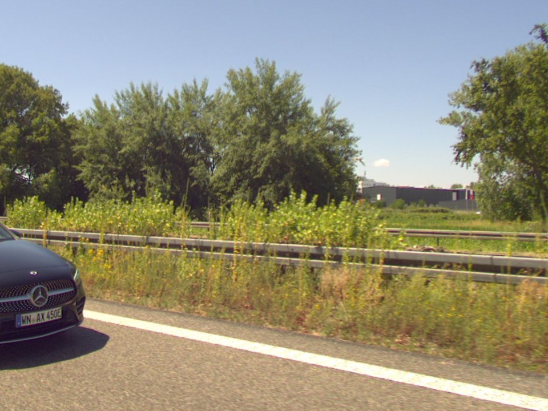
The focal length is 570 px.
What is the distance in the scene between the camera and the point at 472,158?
63.5 metres

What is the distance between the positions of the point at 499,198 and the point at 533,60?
82.5 ft

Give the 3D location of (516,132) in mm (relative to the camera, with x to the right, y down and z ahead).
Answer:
(24242, -7324, 64334)

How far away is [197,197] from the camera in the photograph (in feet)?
145

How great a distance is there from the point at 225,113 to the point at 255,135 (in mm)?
2543

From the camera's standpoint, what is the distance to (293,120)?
3671cm

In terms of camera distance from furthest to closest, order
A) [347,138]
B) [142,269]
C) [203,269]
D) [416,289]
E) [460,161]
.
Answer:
[460,161] > [347,138] > [142,269] > [203,269] > [416,289]

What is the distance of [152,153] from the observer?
45.3m

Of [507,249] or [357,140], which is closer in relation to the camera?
[507,249]

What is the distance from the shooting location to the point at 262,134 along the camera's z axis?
35.7 meters

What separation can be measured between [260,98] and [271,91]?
1.22 meters

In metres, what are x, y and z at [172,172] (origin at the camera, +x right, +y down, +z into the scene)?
(-7.58, -2.41, 42.01)

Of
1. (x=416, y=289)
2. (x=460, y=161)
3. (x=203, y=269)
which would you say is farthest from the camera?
(x=460, y=161)

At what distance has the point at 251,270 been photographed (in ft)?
27.5

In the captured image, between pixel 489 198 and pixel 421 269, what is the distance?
8421 centimetres

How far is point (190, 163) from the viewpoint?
4346cm

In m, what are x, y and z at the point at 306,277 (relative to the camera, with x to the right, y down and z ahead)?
(0.43, 1.00, 8.52)

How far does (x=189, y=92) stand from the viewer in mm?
46131

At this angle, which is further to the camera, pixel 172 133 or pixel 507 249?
pixel 172 133

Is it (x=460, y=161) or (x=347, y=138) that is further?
(x=460, y=161)

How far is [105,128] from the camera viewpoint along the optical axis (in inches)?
1748

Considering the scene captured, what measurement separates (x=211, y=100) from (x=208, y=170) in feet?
17.4

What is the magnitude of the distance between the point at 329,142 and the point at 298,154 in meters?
7.89
